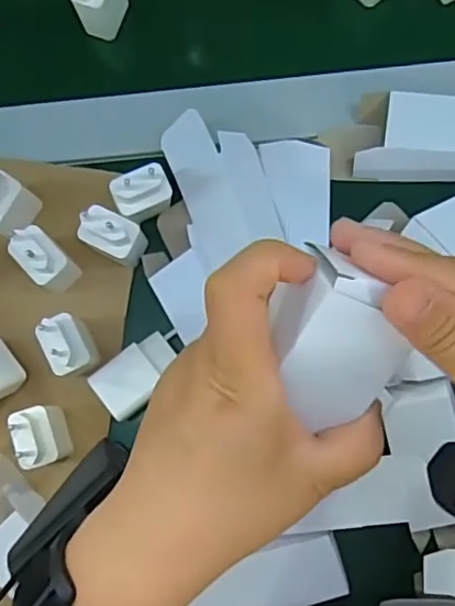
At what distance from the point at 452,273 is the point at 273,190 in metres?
0.25

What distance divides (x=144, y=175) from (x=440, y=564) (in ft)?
1.05

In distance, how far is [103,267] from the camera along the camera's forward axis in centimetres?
47.3

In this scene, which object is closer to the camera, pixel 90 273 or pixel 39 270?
pixel 39 270

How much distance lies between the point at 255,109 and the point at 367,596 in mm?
367

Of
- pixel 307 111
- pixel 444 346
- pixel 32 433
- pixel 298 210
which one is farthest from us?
pixel 307 111

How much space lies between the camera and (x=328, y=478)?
0.726 feet

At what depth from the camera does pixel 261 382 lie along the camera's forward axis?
20.3 cm

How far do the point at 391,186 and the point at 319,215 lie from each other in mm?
68

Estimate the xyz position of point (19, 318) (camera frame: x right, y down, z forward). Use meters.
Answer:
(-0.160, 0.012, 0.466)

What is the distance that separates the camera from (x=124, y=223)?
0.41 meters

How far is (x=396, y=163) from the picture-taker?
452 mm

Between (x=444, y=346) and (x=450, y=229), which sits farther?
(x=450, y=229)

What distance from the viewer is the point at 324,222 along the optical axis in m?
0.44

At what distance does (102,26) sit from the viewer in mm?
504

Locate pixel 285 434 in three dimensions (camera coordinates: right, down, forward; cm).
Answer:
(2.0, 4.5, 21.0)

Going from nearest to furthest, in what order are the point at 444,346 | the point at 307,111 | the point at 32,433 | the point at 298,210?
the point at 444,346, the point at 32,433, the point at 298,210, the point at 307,111

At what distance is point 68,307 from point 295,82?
0.822ft

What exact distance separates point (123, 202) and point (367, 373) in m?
0.26

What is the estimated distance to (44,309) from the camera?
0.47m

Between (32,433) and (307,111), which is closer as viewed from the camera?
(32,433)

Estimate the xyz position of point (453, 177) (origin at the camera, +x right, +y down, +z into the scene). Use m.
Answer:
(0.161, -0.090, 0.449)

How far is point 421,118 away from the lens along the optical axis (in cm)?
44.7
